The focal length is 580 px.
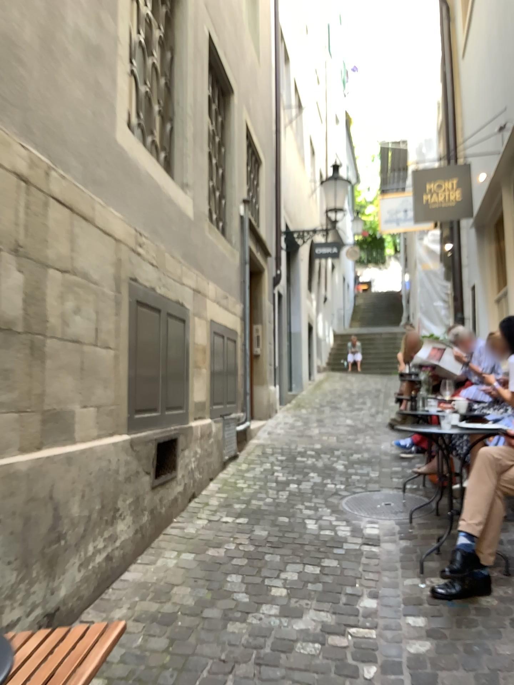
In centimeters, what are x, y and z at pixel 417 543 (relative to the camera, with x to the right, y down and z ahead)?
(95, 120, 344)

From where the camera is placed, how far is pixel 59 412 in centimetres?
249

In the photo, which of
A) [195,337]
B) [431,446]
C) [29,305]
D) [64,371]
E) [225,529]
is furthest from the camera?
[195,337]

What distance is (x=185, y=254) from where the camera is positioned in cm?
442

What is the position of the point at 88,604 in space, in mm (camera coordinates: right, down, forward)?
(-770, 1199, 2637)

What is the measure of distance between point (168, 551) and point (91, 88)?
8.28 ft

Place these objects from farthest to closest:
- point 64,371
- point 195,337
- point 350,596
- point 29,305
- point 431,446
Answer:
point 195,337, point 431,446, point 350,596, point 64,371, point 29,305

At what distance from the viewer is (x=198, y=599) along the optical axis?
275 centimetres

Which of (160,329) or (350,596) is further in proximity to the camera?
(160,329)

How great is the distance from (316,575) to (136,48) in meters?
3.51

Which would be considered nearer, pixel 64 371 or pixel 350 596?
pixel 64 371

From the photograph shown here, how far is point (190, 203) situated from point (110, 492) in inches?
97.4

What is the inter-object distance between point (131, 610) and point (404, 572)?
55.4 inches

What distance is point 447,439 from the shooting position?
3973 mm

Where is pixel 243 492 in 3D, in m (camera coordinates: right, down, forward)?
(-0.11, 1.20, 4.61)

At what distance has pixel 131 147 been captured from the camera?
347 cm

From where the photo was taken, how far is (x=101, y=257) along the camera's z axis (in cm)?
296

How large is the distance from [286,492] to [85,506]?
225 centimetres

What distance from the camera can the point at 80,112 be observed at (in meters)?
2.76

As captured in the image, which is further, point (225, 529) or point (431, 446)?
point (431, 446)

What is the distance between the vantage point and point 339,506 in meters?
4.23

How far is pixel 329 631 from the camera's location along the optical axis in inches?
97.7

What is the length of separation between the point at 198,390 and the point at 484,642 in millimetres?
2825
